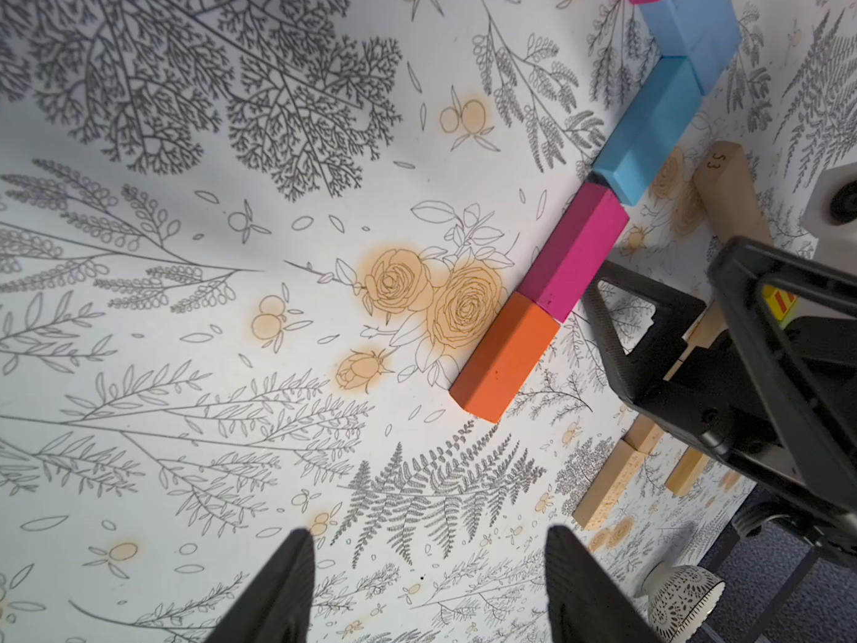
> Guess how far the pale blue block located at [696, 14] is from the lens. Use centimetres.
17.7 cm
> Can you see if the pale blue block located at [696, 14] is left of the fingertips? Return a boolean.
false
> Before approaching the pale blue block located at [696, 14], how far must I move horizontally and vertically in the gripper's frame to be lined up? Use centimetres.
11.6 cm right, then 11.4 cm up
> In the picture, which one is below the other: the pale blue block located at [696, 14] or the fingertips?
the fingertips
